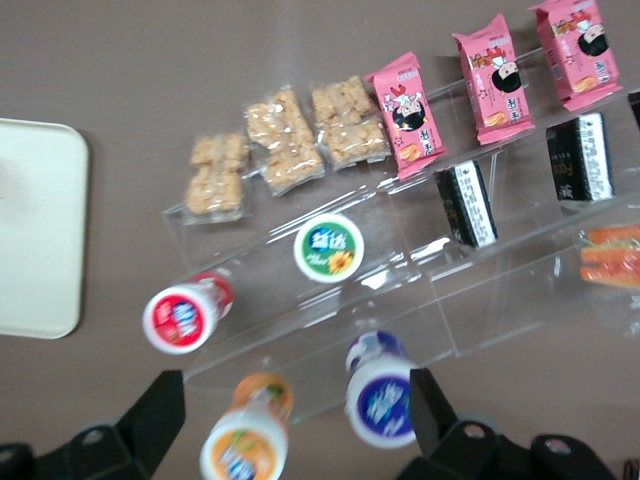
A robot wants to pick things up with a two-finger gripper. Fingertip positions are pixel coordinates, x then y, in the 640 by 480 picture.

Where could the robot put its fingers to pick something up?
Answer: [[166, 276], [217, 345]]

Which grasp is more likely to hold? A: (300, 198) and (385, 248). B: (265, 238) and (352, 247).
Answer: A

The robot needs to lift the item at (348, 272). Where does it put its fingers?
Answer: [[285, 243], [373, 246]]

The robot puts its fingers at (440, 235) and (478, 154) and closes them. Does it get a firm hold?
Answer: No

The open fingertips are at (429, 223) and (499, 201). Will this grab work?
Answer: Yes

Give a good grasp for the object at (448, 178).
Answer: [[456, 158], [475, 251]]

